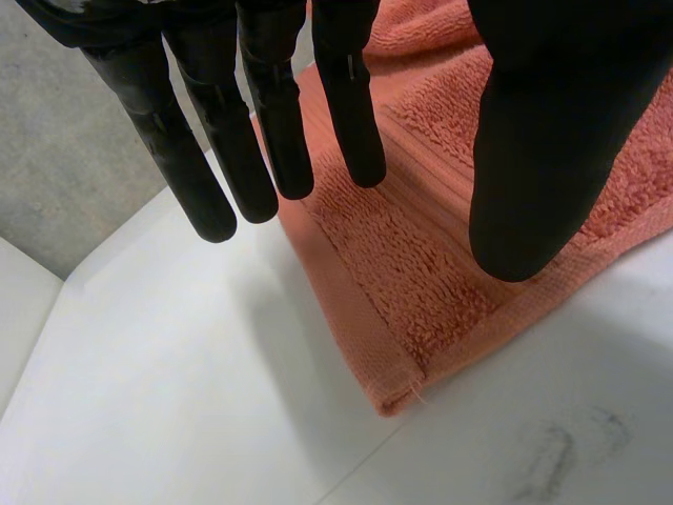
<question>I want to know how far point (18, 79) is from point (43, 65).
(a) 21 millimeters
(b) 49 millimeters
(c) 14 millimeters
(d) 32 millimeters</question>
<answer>d</answer>
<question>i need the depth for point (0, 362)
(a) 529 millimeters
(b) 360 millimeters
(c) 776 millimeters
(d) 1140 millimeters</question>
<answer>b</answer>
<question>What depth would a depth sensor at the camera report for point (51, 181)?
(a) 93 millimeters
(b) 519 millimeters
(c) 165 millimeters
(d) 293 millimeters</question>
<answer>b</answer>
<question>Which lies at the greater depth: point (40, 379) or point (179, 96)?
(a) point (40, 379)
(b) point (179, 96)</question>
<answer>b</answer>
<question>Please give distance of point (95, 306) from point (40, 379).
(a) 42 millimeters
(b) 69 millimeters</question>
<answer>b</answer>
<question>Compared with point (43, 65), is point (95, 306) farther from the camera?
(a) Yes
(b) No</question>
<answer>b</answer>
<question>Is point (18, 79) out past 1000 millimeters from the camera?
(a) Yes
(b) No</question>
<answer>b</answer>
